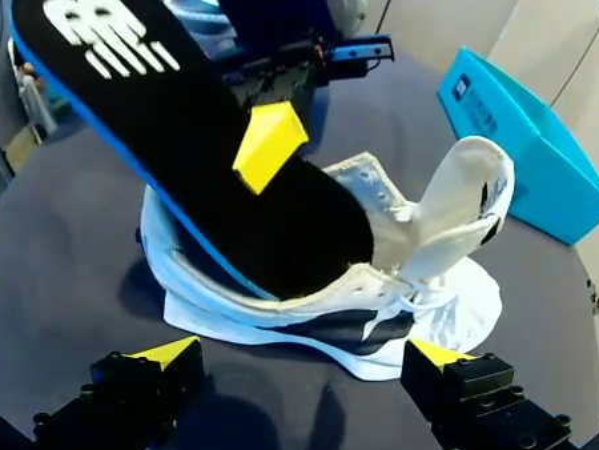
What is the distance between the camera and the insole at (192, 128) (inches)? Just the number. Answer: 4
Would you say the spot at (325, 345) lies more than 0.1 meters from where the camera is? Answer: yes
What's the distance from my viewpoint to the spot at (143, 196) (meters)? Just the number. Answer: 0.25
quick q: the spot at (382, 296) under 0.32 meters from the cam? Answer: yes
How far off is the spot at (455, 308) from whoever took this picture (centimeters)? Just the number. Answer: 16
